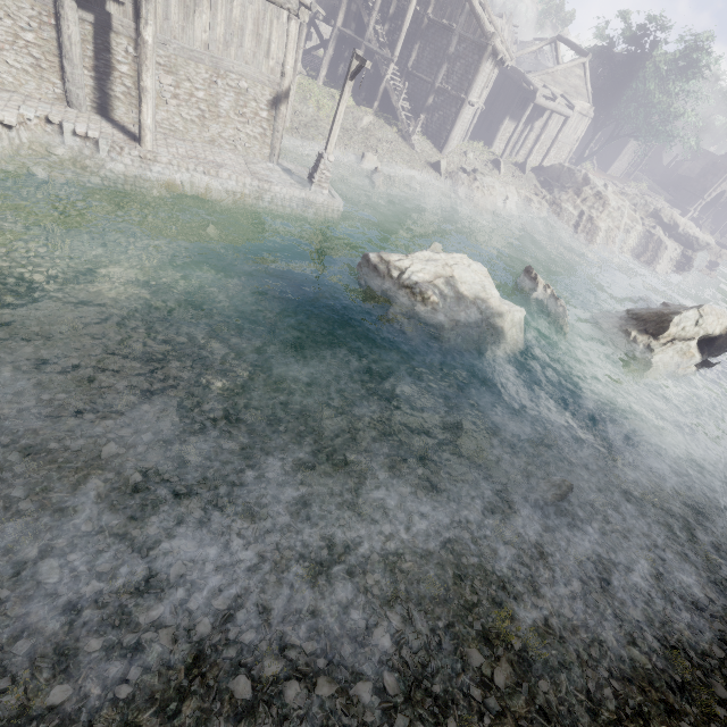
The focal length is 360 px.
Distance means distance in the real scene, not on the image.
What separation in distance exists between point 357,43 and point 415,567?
3321 cm

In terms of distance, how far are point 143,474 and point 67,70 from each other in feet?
46.6

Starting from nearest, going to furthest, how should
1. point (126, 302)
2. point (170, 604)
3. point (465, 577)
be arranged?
point (170, 604), point (465, 577), point (126, 302)

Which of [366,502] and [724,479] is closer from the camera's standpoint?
[366,502]

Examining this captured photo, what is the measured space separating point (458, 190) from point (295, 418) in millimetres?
22842

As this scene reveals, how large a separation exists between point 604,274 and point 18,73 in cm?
3217

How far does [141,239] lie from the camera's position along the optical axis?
36.0 feet

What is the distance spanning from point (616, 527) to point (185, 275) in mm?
12771

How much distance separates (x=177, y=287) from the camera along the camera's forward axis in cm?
999

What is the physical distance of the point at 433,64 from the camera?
80.8 feet

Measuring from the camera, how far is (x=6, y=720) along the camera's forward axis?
3.60 meters

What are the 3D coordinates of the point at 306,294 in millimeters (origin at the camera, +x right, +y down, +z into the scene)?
(-1878, -2250, 11898)

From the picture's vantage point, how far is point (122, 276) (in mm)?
9562

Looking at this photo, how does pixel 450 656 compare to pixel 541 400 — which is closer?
pixel 450 656

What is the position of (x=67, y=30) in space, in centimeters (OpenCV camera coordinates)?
(-918, -1034, 1127)

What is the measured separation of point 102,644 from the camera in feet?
14.0

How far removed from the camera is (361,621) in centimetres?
516

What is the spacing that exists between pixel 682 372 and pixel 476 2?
81.1 feet

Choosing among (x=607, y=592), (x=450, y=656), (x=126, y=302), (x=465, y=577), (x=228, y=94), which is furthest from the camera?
(x=228, y=94)

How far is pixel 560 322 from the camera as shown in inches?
618

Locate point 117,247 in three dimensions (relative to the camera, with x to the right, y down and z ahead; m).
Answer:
(-7.01, -3.32, 10.37)

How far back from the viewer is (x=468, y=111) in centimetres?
2603

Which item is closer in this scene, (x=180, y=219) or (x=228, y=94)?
(x=180, y=219)
